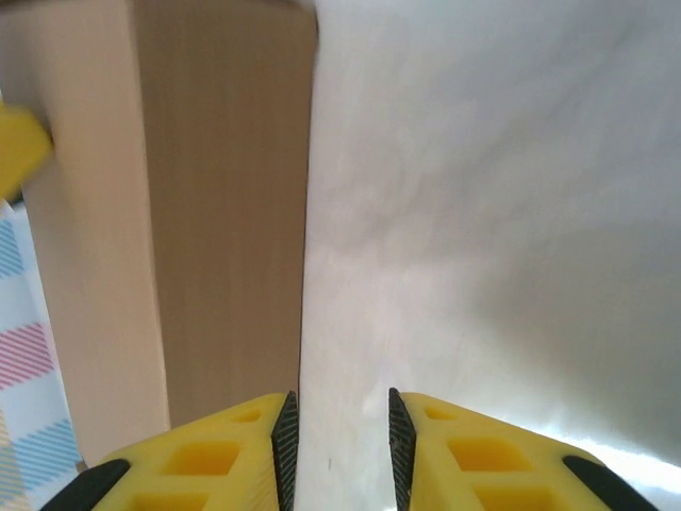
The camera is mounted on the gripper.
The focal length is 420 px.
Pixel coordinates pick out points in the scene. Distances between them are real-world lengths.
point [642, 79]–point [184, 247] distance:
4 inches
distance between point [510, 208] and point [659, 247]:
1 inch
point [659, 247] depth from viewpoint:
3 inches
